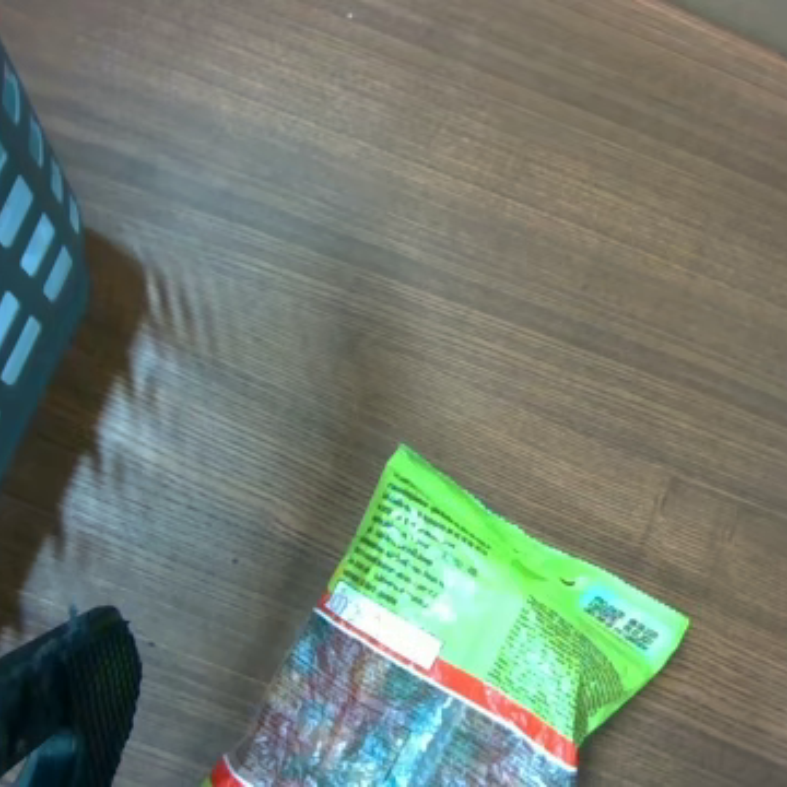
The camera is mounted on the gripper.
Distance of the snack bag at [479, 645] from the lens (centimeters)? -> 27.1
side-to-side offset of the snack bag from fingertips
I need it in centimeters. Count right as positive. -> -0.4
